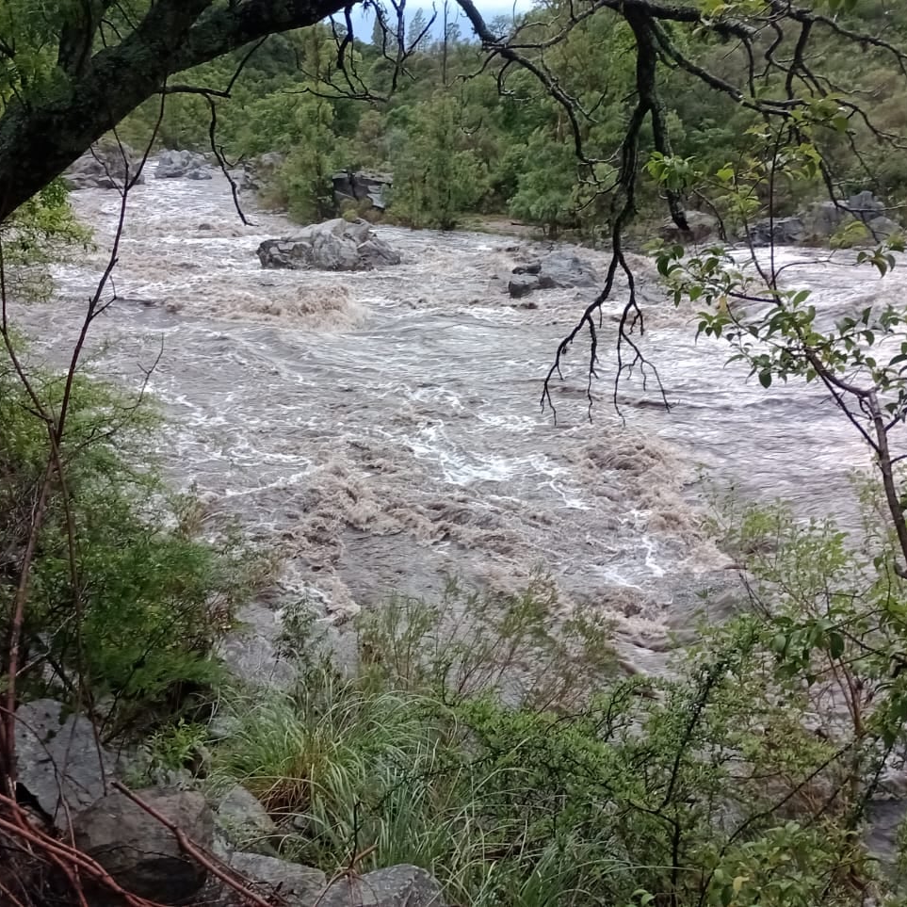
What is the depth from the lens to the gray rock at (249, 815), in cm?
307.6
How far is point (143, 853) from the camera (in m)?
2.115
